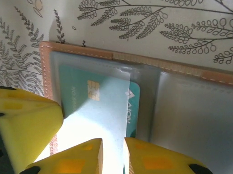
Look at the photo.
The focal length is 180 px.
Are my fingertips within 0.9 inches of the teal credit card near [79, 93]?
no

